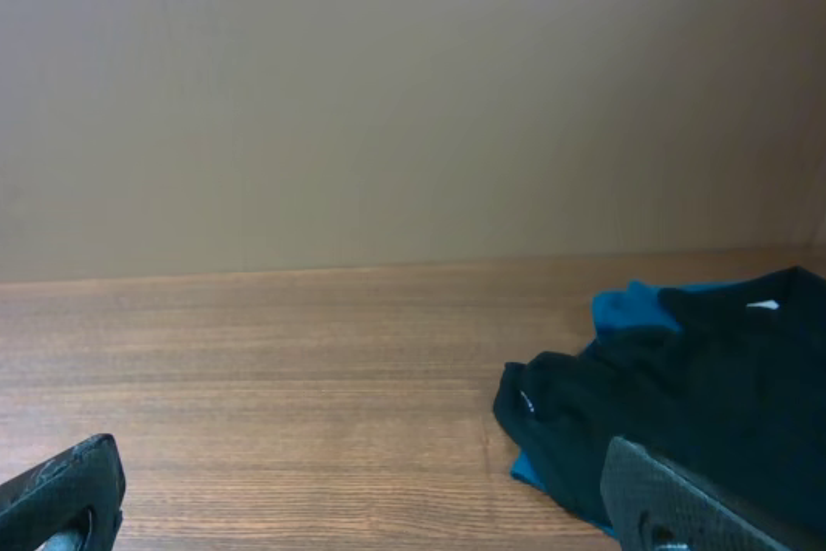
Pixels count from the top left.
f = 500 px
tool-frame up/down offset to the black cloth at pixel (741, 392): 14.0 cm down
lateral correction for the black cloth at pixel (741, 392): Right
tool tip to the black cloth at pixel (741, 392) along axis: 20.5 cm
